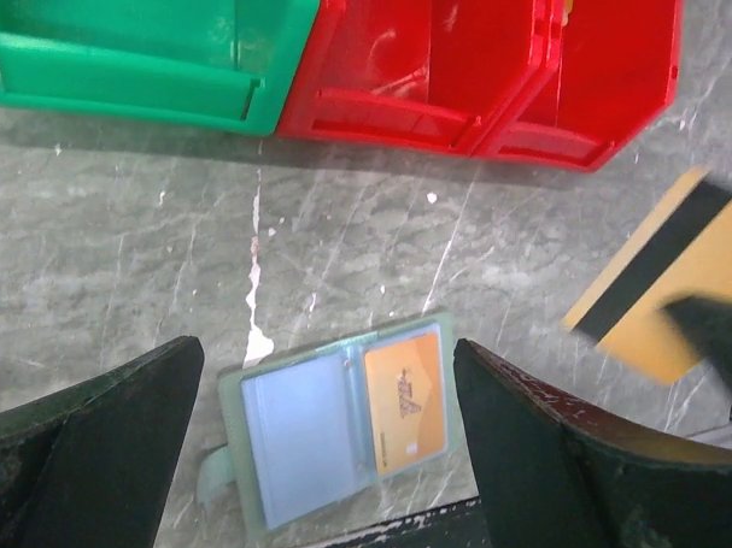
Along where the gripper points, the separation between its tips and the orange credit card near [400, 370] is 73 mm.
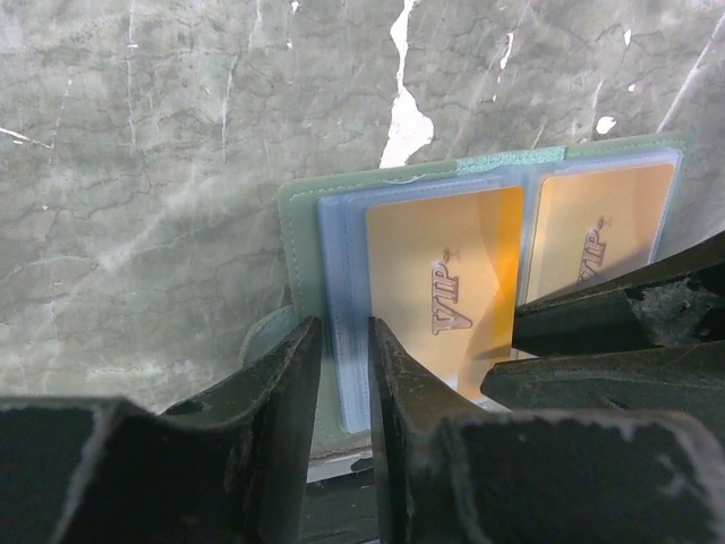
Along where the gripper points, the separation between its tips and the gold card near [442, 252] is 22 mm.
